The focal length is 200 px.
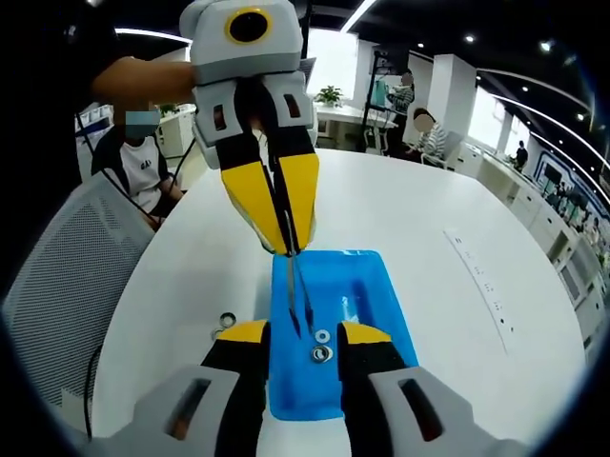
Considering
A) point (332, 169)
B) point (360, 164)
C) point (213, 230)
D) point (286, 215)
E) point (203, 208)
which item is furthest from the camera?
point (360, 164)

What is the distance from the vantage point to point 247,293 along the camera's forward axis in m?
0.230

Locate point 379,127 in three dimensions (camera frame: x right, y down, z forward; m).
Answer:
(0.791, -1.140, 1.864)

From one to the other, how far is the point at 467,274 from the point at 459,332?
12.8 cm

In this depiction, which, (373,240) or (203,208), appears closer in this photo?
(373,240)

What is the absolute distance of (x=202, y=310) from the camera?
0.202 meters

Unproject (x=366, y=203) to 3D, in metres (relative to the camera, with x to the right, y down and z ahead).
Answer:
(0.128, -0.062, 0.415)

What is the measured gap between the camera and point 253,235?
0.310 metres

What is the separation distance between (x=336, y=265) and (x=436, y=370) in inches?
7.24

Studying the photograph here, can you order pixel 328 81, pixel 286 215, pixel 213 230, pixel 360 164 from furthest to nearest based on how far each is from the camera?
pixel 328 81 → pixel 360 164 → pixel 213 230 → pixel 286 215

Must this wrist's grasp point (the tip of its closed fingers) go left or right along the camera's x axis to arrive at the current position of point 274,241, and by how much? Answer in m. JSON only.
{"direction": "left", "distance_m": 0.019}

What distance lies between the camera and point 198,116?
96 mm

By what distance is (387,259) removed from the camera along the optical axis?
292mm

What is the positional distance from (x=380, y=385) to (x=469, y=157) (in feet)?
11.033

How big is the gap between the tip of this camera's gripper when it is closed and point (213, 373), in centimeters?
8.1

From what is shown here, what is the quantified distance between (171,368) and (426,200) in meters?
0.608

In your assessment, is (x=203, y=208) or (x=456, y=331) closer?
(x=456, y=331)

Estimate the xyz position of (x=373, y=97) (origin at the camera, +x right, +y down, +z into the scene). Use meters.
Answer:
(0.586, -1.192, 1.418)

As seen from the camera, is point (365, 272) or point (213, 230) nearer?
point (365, 272)

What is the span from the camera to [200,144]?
0.095m

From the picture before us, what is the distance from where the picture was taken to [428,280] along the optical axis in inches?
10.27

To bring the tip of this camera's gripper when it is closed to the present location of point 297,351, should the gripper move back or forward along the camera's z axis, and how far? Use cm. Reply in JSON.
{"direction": "forward", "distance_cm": 5.3}

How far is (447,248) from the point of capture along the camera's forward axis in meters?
0.320

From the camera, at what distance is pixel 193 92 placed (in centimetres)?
9.8

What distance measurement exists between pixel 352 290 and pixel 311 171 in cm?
18.6

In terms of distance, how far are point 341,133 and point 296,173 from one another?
2935 millimetres

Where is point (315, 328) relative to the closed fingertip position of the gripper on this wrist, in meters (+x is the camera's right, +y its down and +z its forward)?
(0.005, 0.042, 0.073)
